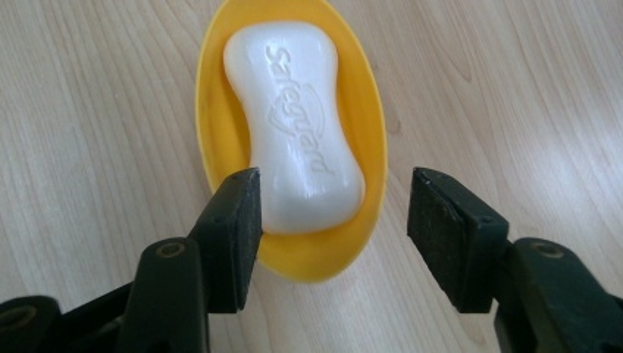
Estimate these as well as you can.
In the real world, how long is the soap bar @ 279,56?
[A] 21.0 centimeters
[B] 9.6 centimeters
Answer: B
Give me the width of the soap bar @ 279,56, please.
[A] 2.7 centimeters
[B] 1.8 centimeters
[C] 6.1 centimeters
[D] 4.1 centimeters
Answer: D
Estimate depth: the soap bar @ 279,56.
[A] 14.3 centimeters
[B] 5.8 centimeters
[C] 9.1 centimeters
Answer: A
